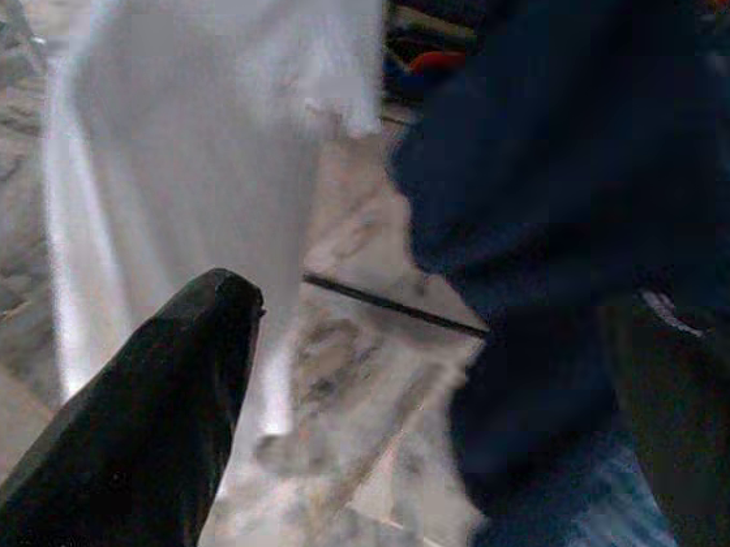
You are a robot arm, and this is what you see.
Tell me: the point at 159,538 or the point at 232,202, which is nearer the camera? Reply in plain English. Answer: When the point at 159,538 and the point at 232,202 are compared by distance to the camera, the closer is the point at 159,538.
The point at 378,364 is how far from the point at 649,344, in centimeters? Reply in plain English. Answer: distance from the point at 649,344 to the point at 378,364 is roughly 86.9 centimeters
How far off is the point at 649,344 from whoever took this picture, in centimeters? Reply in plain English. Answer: Relative to the camera, the point at 649,344 sits at a depth of 8.0 centimeters.
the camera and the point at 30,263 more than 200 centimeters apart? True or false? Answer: False.
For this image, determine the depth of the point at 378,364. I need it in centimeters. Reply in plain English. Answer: The depth of the point at 378,364 is 93.6 centimeters.
